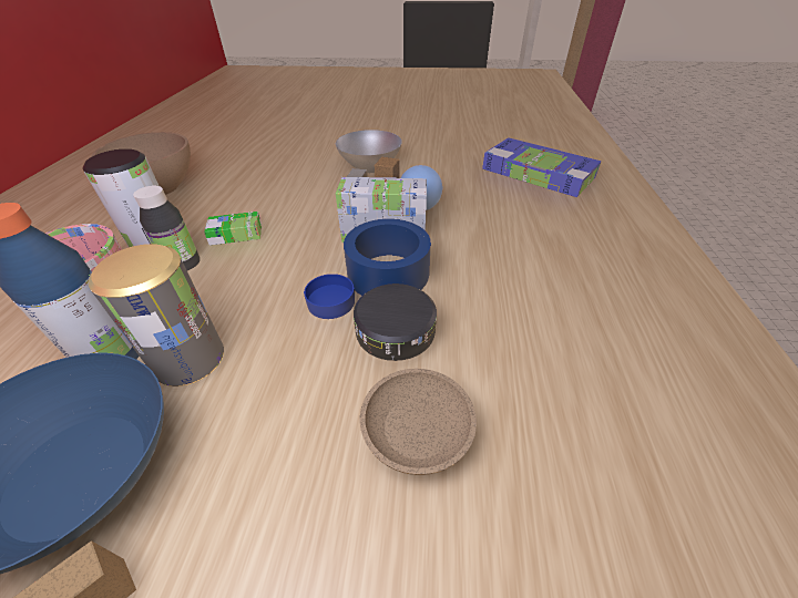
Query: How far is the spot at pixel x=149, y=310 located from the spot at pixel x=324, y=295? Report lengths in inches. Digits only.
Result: 7.4
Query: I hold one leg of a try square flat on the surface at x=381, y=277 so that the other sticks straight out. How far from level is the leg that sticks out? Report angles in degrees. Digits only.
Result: 0
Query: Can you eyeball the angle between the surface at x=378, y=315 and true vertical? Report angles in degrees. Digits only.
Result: 90
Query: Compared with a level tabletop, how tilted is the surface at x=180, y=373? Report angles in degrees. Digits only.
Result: 90
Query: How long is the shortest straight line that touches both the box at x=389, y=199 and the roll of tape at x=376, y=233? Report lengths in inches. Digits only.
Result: 0.4
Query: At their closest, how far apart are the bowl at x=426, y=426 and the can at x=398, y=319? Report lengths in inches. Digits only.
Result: 1.0
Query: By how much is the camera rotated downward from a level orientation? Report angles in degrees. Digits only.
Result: 43
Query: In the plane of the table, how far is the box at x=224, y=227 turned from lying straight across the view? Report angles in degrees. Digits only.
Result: 12
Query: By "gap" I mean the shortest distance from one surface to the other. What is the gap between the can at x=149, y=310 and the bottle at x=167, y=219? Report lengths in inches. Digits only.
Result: 4.9
